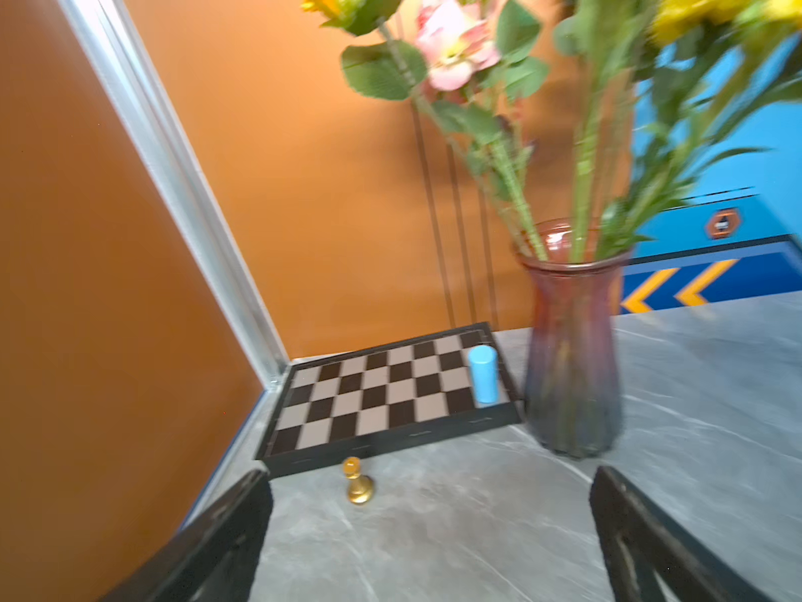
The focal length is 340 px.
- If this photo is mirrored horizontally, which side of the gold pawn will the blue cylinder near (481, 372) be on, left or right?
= left
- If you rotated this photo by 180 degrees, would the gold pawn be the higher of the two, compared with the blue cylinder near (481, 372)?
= yes
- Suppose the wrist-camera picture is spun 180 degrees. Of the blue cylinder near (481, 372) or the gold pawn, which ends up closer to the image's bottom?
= the blue cylinder
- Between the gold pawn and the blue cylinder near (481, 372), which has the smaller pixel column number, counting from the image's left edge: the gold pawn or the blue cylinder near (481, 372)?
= the gold pawn
